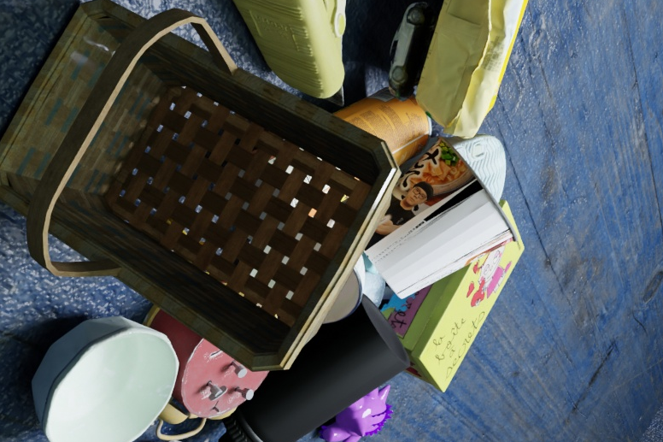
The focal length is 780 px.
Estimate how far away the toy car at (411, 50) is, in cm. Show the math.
Opposite edges: (422, 2), (395, 97)
True size: about 8.9 cm
Size in pixels = sqrt((422 - 395)^2 + (97 - 2)^2) = 99 px
Depth = focal length * true size / size in pixels = 780 * 8.9 / 99 = 70.1 cm
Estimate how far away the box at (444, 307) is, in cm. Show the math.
Opposite edges: (520, 240), (437, 388)
True size: about 20.8 cm
Size in pixels = sqrt((520 - 437)^2 + (388 - 240)^2) = 170 px
Depth = focal length * true size / size in pixels = 780 * 20.8 / 170 = 95.4 cm
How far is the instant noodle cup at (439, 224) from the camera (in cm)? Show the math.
Opposite edges: (366, 252), (503, 180)
True size: about 14.9 cm
Size in pixels = sqrt((503 - 366)^2 + (252 - 180)^2) = 155 px
Depth = focal length * true size / size in pixels = 780 * 14.9 / 155 = 75.0 cm
